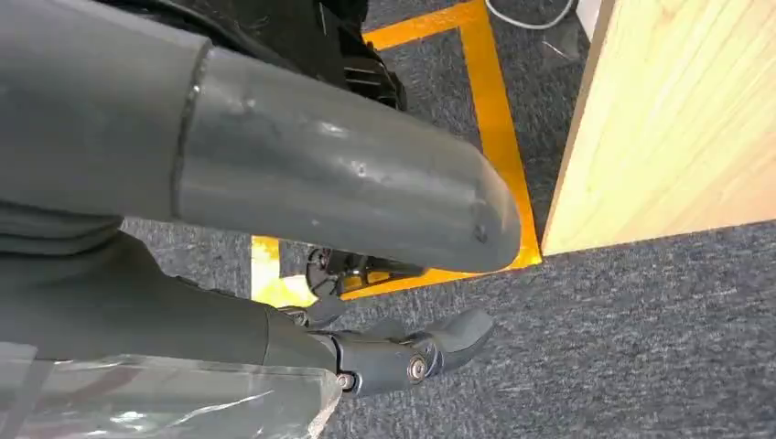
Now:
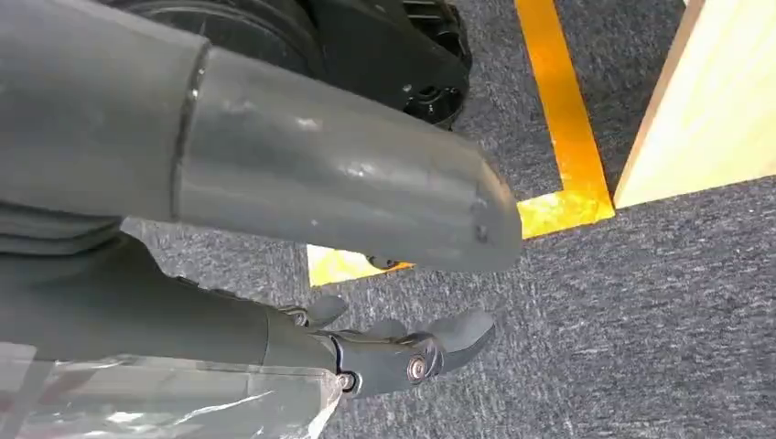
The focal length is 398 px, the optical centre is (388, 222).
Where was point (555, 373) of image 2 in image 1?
[480, 410]
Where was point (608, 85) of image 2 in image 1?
[542, 143]
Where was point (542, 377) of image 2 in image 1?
[468, 413]
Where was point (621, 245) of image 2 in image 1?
[546, 290]
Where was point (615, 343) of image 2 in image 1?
[536, 382]
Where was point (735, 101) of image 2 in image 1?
[627, 176]
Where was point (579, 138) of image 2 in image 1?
[515, 188]
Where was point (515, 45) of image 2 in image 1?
[463, 97]
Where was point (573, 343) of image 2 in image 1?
[498, 381]
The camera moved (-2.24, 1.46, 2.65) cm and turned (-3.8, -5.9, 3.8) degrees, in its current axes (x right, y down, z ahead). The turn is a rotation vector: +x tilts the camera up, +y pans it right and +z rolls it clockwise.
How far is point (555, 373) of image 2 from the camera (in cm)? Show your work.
In image 1: (480, 410)
Lens distortion: small
Corrected for the turn = (480, 410) rotated by (3.8, 5.9, -3.8) degrees = (533, 376)
Disparity in x = 533 - 555 = -22 px
Pixels from centre = 533 - 388 = 145 px
Depth = (focal length × move right - pixels from centre × move ahead) / disparity = (398 × (-2.24) - 145 × 2.65) / (-22) = (-891.52 - 384.25) / (-22) = -1275.77 / (-22) = 58.0 cm
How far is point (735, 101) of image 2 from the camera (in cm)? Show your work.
In image 1: (627, 176)
Lens distortion: small
Corrected for the turn = (627, 176) rotated by (3.8, 5.9, -3.8) degrees = (685, 126)
Disparity in x = 685 - 735 = -50 px
Pixels from centre = 685 - 388 = 297 px
Depth = (focal length × move right - pixels from centre × move ahead) / disparity = (398 × (-2.24) - 297 × 2.65) / (-50) = (-891.52 - 787.05) / (-50) = -1678.57 / (-50) = 33.6 cm
